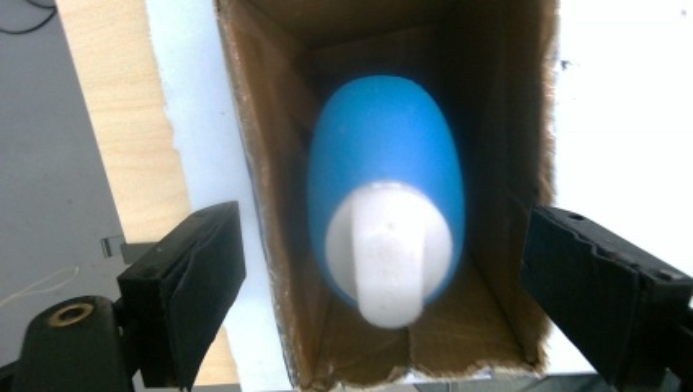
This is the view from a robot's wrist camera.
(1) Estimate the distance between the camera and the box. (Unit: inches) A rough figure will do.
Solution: 7
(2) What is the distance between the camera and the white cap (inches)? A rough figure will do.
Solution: 3
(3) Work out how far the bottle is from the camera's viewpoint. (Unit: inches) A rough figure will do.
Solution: 4
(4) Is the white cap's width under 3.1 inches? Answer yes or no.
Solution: Yes
